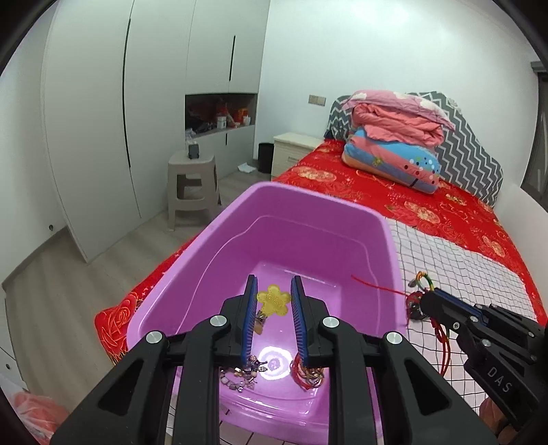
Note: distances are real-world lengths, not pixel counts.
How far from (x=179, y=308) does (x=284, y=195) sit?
0.878ft

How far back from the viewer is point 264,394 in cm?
24.9

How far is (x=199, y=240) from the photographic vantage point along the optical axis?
245 millimetres

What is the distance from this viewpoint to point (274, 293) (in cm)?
12.1

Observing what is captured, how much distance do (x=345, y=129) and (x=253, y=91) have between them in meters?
1.058

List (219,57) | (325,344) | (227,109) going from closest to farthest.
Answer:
(325,344) → (219,57) → (227,109)

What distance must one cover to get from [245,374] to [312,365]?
27.6 centimetres

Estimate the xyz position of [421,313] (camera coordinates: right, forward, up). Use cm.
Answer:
(32.4, 35.4, -18.8)

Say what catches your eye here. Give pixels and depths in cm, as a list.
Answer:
- purple tub (343,209): 36.6 cm
- yellow flower charm (273,298): 11.9 cm
- stool (194,185): 135.3 cm

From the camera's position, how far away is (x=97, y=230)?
978 millimetres

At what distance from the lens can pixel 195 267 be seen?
0.233 meters

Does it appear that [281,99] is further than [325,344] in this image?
Yes

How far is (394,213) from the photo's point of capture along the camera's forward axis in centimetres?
77.8

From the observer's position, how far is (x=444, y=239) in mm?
659

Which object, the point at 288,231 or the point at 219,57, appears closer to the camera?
the point at 288,231

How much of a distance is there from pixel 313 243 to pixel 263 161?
1.882 metres

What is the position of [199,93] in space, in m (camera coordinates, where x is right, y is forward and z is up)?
(-0.580, 1.298, 1.043)

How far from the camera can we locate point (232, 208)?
30.7 cm
